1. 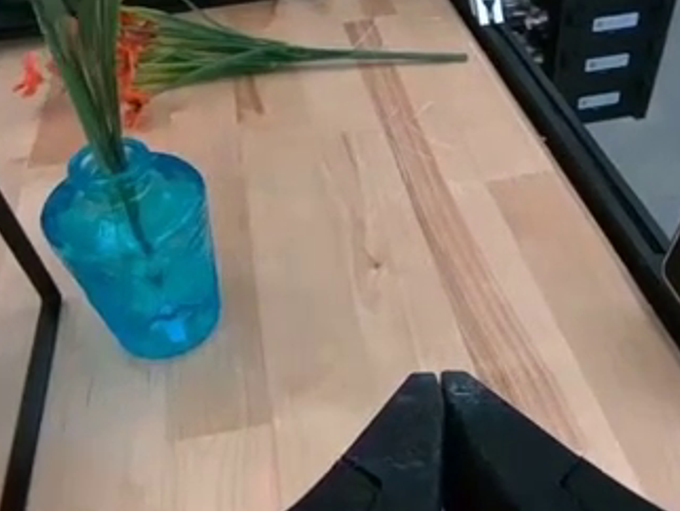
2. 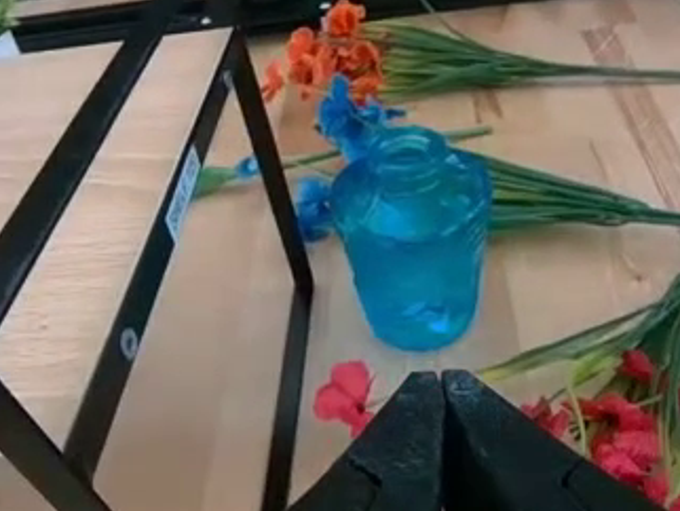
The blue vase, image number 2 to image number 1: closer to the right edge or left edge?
left edge
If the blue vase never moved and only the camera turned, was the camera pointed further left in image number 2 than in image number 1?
yes
